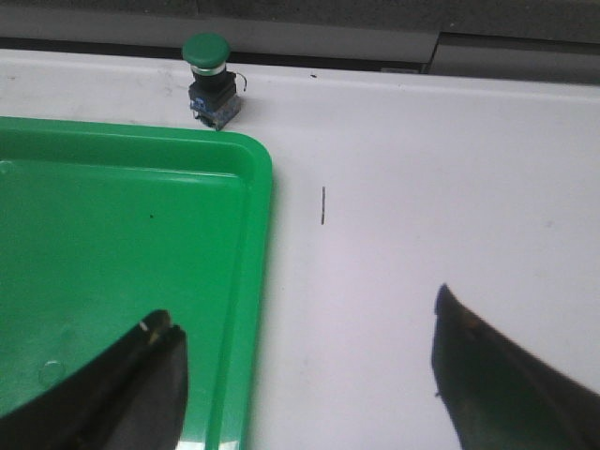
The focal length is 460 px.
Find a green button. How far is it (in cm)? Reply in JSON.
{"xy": [204, 51], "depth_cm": 36.6}
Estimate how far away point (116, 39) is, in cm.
46.6
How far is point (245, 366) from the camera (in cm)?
28.0
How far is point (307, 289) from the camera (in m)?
0.338
